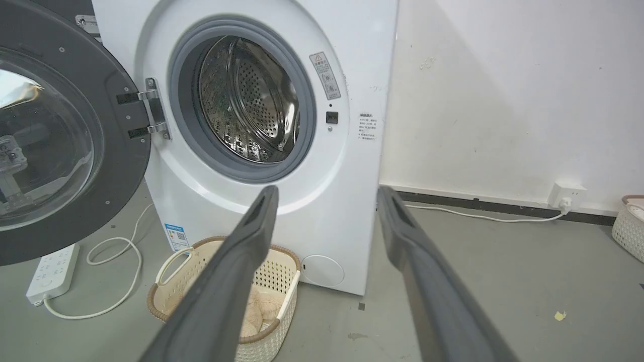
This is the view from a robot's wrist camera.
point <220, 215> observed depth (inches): 24.7
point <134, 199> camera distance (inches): 43.4
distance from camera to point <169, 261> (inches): 21.7
